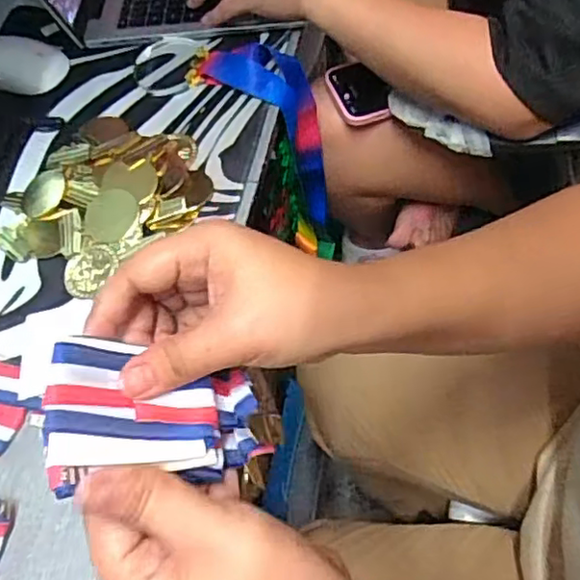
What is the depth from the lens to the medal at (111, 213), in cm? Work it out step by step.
Edge pixels: (111, 189), (111, 244)
True size parallel to the image plane ≈ 4.3 cm
Size in the image = 244 - 189 = 55 px
Focal length ≈ 620 px
Depth = focal length × true size / size in the image = 620 × 4.3 / 55 = 48.5 cm
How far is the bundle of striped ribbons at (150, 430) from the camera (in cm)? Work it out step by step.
Edge pixels: (42, 417), (279, 418)
True size parallel to the image plane ≈ 10.4 cm
Size in the image = √((279 - 42)² + (418 - 417)²) = 237 px
Depth = focal length × true size / size in the image = 620 × 10.4 / 237 = 27.2 cm
